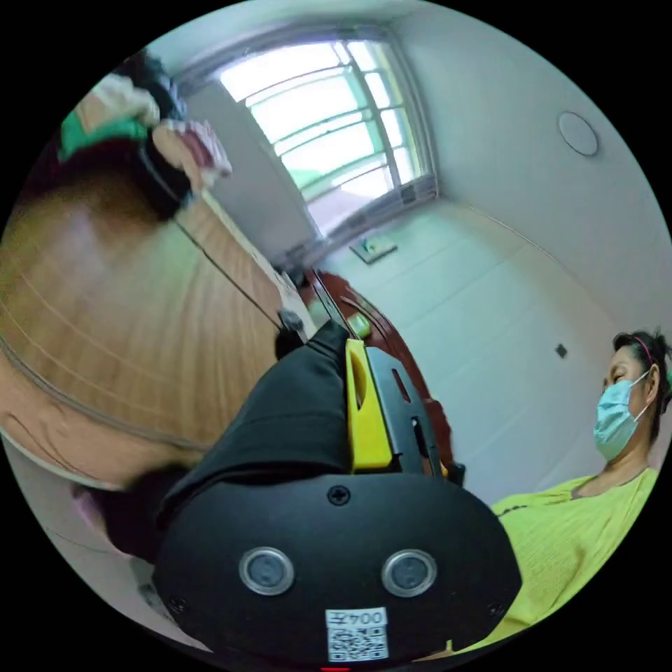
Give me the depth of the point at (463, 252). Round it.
I'd estimate 231 cm.

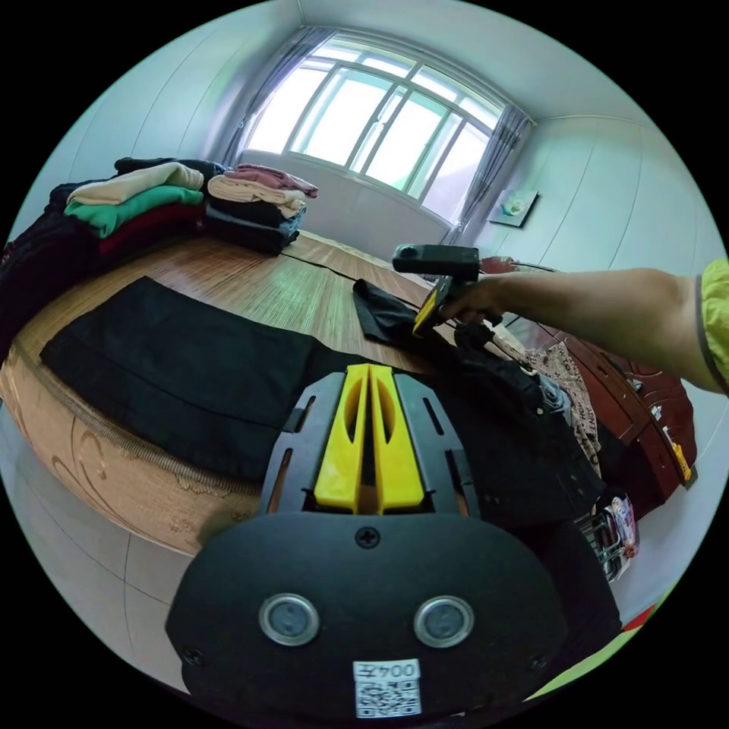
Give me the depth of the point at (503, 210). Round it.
I'd estimate 199 cm.

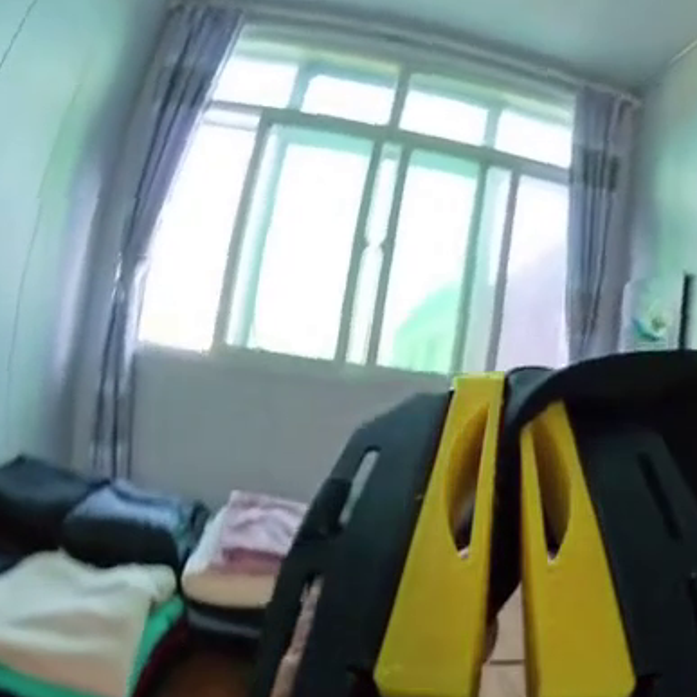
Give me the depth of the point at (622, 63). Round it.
I'd estimate 325 cm.

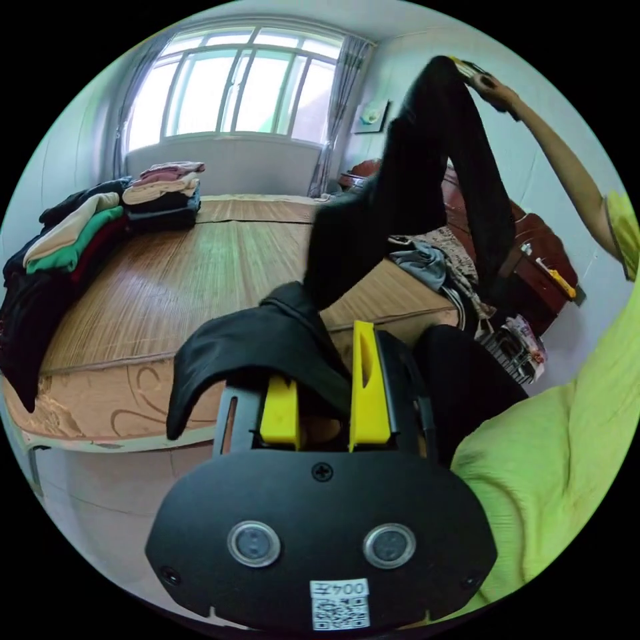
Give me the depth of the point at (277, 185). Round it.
I'd estimate 234 cm.

